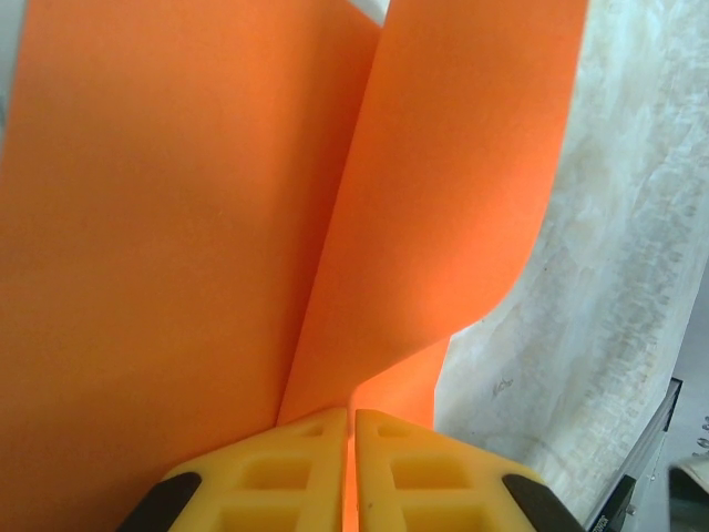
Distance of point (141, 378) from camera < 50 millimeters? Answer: no
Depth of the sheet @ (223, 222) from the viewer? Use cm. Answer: 6.4 centimeters
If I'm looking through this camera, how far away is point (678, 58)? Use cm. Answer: 19.6 centimeters
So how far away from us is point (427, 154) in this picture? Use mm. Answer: 77 millimeters
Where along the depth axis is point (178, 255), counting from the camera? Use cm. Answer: 6.1 centimeters
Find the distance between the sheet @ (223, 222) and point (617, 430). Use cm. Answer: 38.8 centimeters
